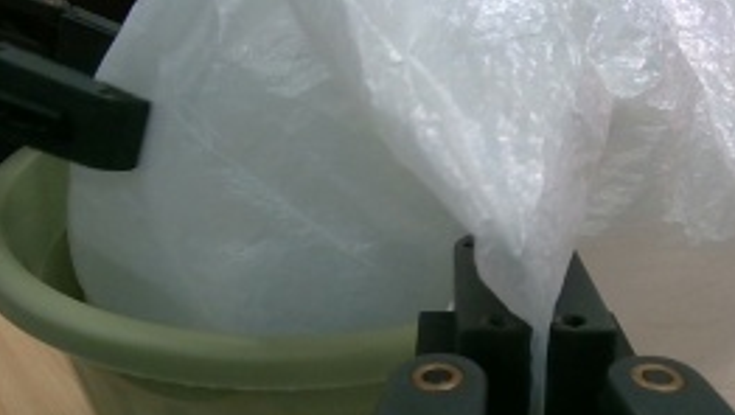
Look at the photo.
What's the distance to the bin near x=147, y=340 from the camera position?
about 5.9 inches

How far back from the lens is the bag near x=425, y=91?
about 3.8 inches

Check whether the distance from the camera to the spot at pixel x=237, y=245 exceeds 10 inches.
no

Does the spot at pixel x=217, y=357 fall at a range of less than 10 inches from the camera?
yes

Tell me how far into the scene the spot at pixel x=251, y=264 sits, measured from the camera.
about 6.5 inches

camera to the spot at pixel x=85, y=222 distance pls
about 7.6 inches

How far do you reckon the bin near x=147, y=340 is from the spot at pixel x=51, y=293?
about 1.2 inches

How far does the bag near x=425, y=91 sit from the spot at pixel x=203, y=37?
about 3.5 inches

